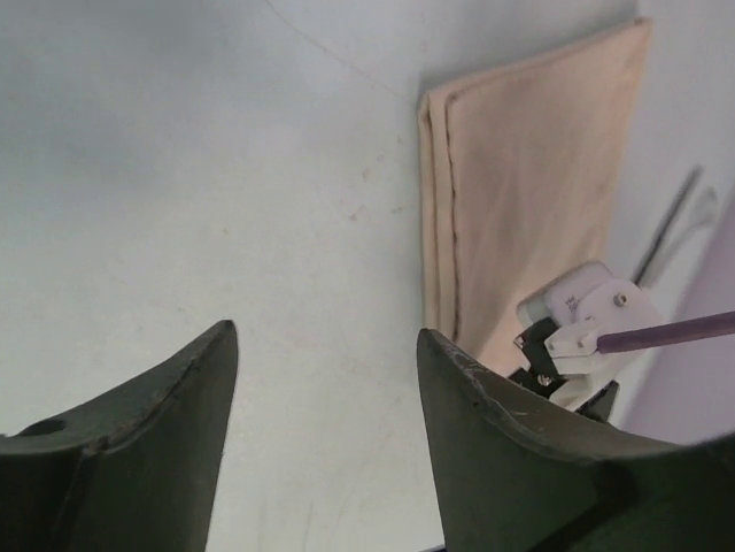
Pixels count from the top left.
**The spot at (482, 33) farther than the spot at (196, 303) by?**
Approximately 3 inches.

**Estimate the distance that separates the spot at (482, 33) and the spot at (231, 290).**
Approximately 8 inches.

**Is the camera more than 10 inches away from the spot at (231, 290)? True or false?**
False.

